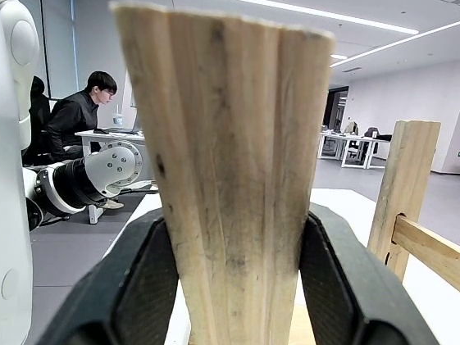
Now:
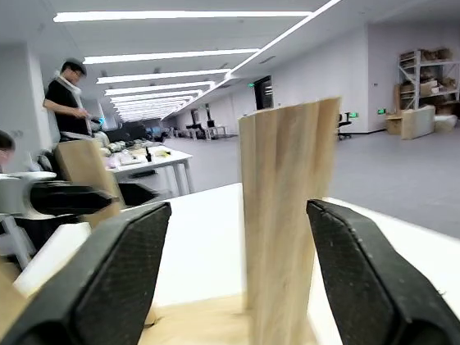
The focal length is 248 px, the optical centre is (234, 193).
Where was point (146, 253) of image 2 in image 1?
on the gripper
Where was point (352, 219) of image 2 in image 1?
on the gripper
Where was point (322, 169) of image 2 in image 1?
moved
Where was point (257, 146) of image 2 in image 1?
moved
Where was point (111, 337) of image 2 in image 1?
on the gripper
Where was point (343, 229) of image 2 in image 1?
on the gripper
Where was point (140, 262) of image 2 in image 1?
on the gripper
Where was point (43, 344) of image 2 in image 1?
on the gripper
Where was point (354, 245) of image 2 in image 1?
on the gripper
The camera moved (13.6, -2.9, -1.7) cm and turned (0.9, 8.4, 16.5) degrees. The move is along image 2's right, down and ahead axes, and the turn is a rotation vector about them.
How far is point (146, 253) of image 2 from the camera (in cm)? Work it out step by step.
Match in image 1: it moves with the camera, so can't triangulate
Depth ≈ 7.9 cm
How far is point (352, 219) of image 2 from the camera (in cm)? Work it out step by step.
Match in image 1: it moves with the camera, so can't triangulate
Depth ≈ 7.3 cm
